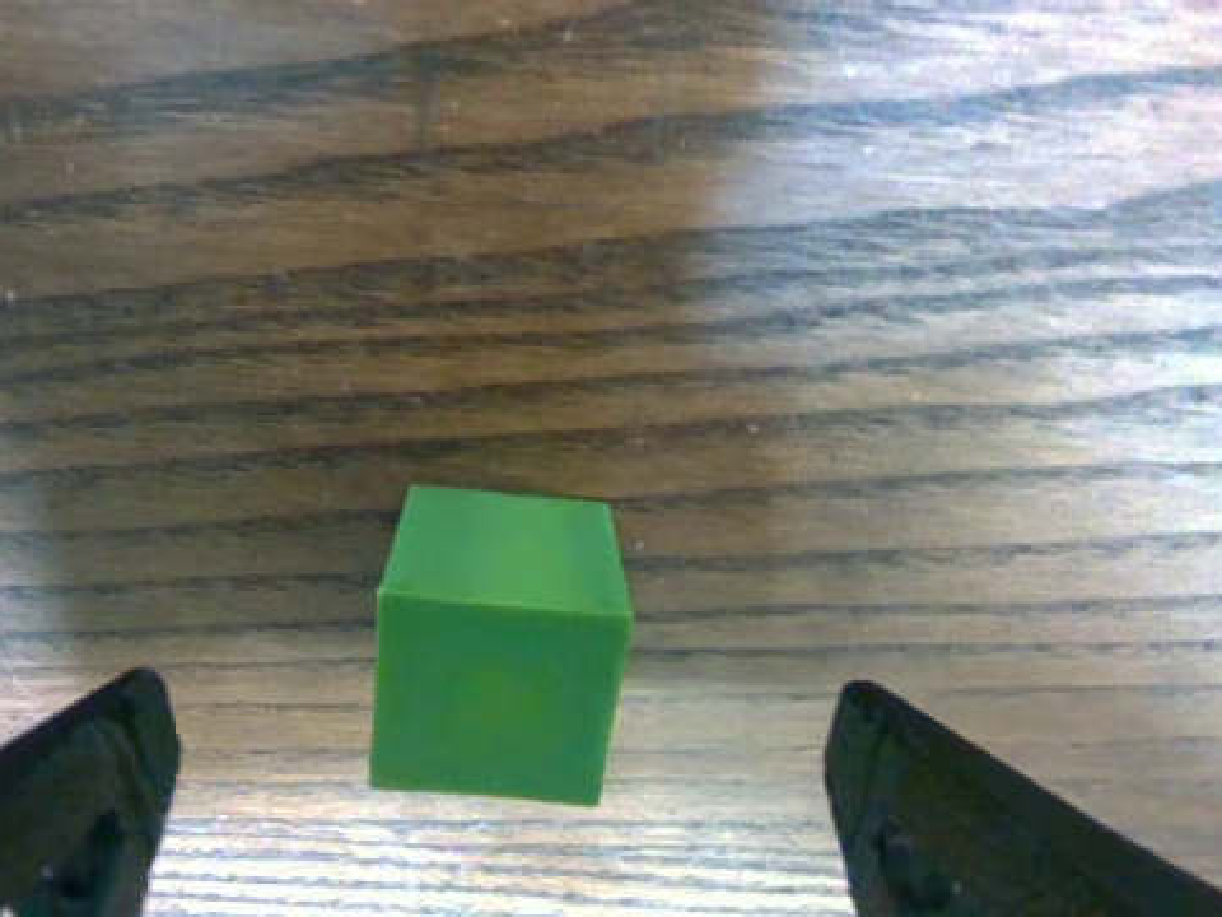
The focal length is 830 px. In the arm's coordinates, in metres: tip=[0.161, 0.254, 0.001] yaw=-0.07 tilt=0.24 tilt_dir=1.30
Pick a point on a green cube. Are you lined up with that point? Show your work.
Green cube: pixel (505, 599)
Where the gripper would land: (506, 714)
Gap right in the picture ≈ 0.001 m
Gap up in the picture ≈ 0.020 m
Picture right, in the arm's axes = (cos(yaw), sin(yaw)) = (cos(-0.07), sin(-0.07)) = (0.998, -0.070)
Picture up, in the arm's axes = (-sin(yaw), cos(yaw)) = (0.070, 0.998)
Move = gap right × picture right + gap up × picture up = 0.001 × (0.998, -0.070) + 0.020 × (0.070, 0.998) = (0.002, 0.020) m
New position = tip + move = (0.161, 0.254) + (0.002, 0.020) = (0.163, 0.274) m
Distance to move = √(0.002² + 0.020²) = 0.02010 m
Lined up (within 0.02 m)? 0.02010 ≥ 0.02, so no
